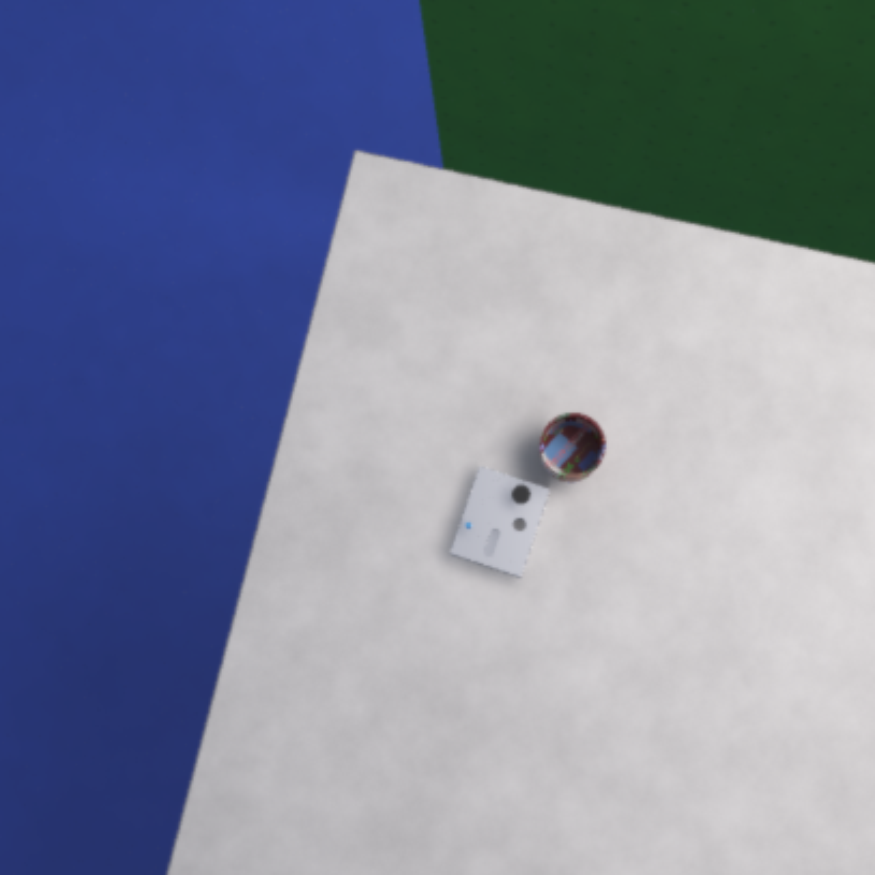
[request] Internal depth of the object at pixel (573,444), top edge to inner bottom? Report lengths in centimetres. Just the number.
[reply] 3.3
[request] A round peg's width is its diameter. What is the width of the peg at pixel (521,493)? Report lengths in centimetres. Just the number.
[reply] 1.5
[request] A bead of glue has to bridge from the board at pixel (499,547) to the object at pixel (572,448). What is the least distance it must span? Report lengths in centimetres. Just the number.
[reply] 1.0
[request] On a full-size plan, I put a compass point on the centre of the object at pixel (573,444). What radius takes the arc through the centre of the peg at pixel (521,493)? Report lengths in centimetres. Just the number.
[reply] 5.5
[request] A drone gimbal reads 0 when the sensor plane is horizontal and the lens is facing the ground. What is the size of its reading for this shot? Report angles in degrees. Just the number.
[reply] 12
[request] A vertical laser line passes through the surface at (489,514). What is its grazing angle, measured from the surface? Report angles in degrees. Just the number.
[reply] 90
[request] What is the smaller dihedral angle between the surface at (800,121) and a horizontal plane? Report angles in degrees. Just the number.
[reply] 90
